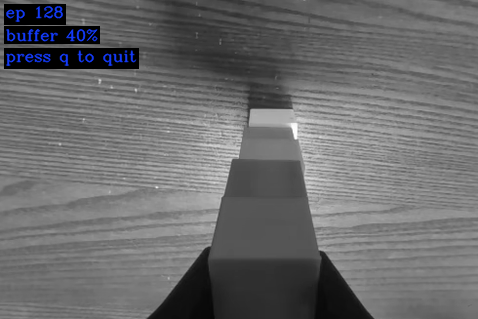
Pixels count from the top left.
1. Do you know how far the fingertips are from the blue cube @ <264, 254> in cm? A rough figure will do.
3 cm.
